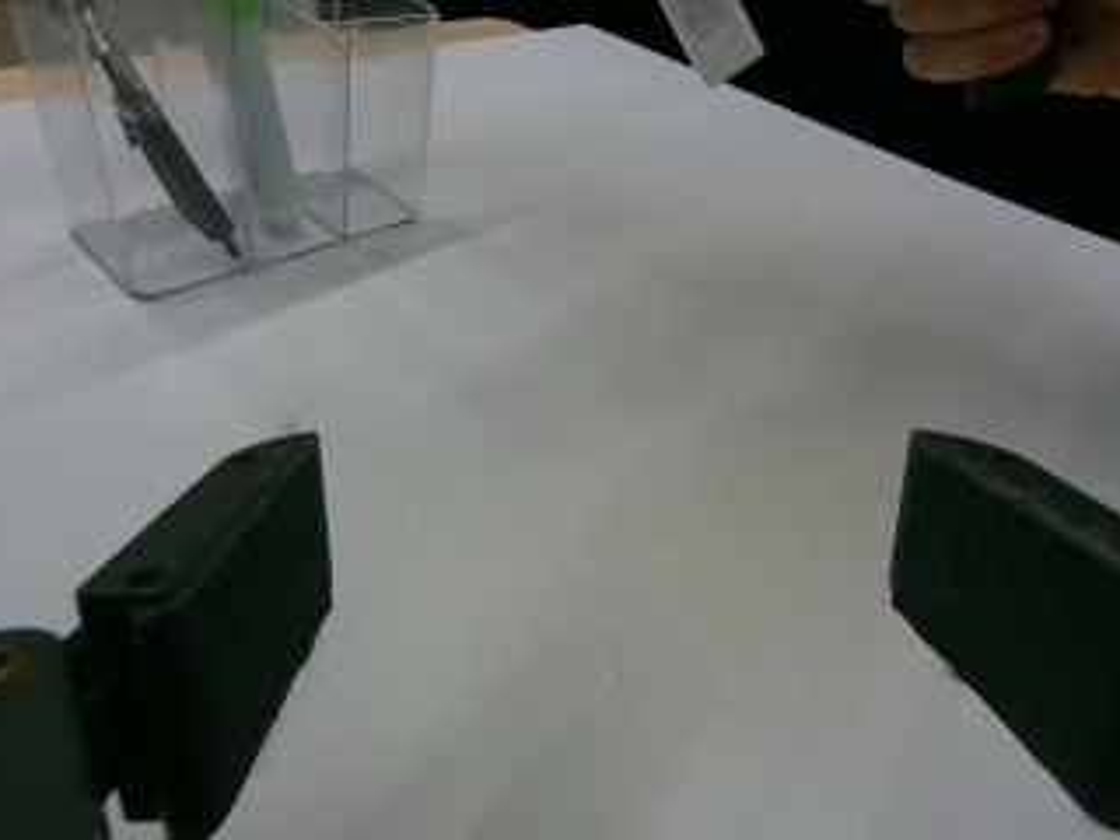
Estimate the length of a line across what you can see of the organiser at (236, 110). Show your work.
True size ≈ 13.0 cm
Edges: (50, 148), (425, 148)
Size in the image = 425 − 50 = 375 px
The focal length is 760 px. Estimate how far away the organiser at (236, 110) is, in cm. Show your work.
Distance from the camera = focal length × true size / size in the image = 760 × 13.0 / 375 = 26.3 cm
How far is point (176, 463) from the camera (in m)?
0.210
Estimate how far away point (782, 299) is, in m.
0.343
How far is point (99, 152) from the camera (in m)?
0.221
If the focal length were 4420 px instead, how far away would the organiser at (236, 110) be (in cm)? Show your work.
Distance from the camera = focal length × true size / size in the image = 4420 × 13.0 / 375 = 153.2 cm
